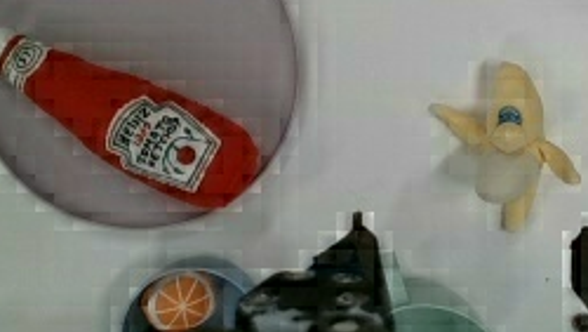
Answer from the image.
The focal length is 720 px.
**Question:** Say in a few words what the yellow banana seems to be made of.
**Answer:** soft plush fabric

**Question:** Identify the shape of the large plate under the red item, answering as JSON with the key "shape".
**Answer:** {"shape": "round"}

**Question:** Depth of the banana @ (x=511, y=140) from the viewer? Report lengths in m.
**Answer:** around 0.552 meters

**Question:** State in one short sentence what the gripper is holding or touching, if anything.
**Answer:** The gripper does not appear to be holding anything.

